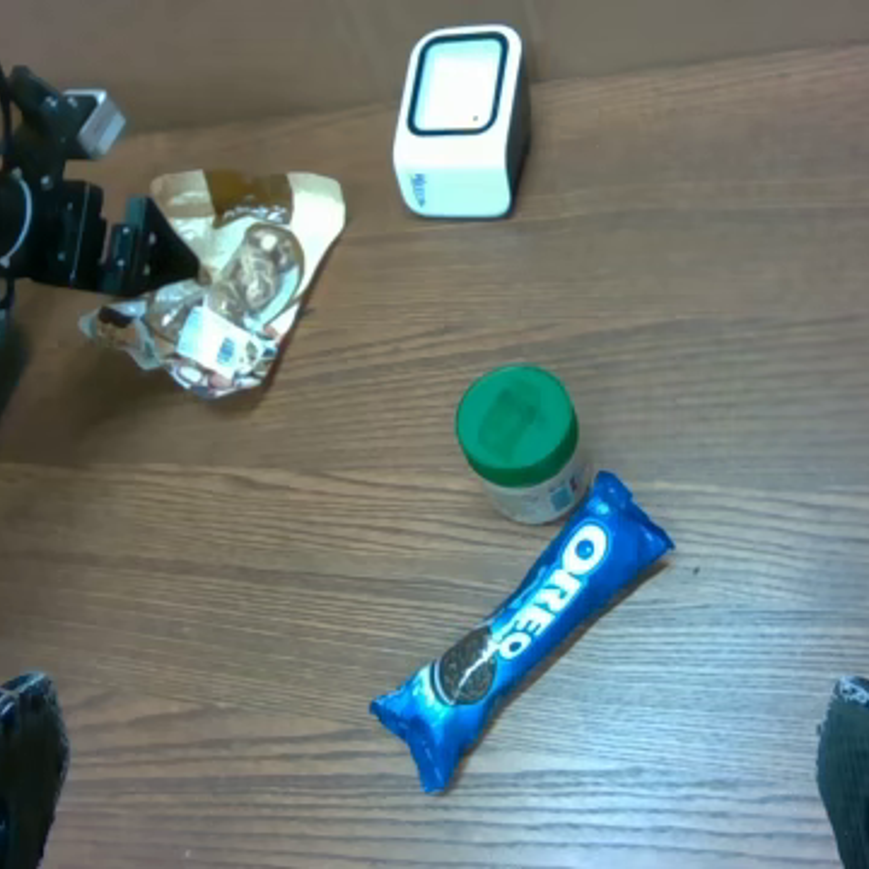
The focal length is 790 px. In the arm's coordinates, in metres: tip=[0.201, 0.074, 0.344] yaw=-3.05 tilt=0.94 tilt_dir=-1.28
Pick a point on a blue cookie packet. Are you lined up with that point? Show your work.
Blue cookie packet: at (607, 546)
Going straight down, the gripper lands at: (619, 813)
Offset right in the picture: about 0.009 m
Offset up in the picture: about 0.131 m
Picture right, in the arm's axes = (cos(yaw), sin(yaw)) = (cos(-3.05), sin(-3.05)) = (-0.996, -0.091)
Picture up, in the arm's axes = (-sin(yaw), cos(yaw)) = (0.091, -0.996)
Move = offset right * picture right + offset up * picture up = 0.009 * (-0.996, -0.091) + 0.131 * (0.091, -0.996) = (0.003, -0.131) m
Goal = tip + move = (0.201, 0.074) + (0.003, -0.131) = (0.204, -0.057) m
Length of the move = sqrt(0.003^2 + (-0.131)^2) = 0.131 m
Lined up (within 0.02 m)? 0.131 >= 0.02, so no
